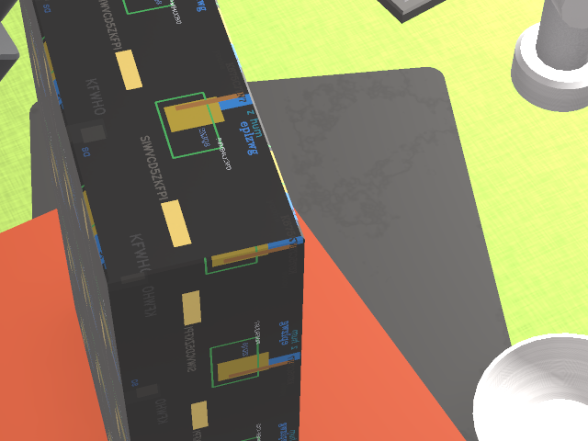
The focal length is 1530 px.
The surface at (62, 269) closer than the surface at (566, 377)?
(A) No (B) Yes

B

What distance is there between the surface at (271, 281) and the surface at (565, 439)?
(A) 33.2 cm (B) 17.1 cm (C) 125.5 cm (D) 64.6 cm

D

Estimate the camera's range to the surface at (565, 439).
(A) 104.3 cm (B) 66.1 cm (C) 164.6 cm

A

